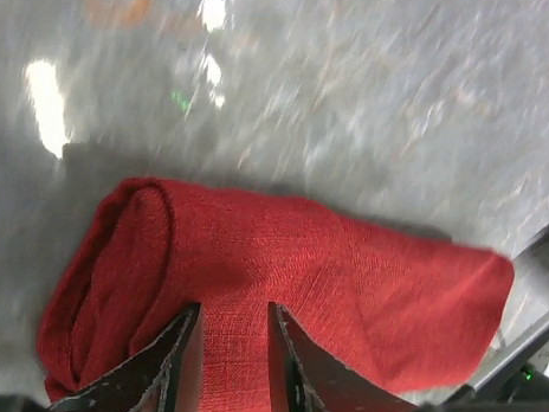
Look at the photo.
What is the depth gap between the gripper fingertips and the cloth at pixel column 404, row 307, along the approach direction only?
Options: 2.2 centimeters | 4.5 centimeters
4.5 centimeters
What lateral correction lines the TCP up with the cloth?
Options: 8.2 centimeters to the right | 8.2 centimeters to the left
8.2 centimeters to the right
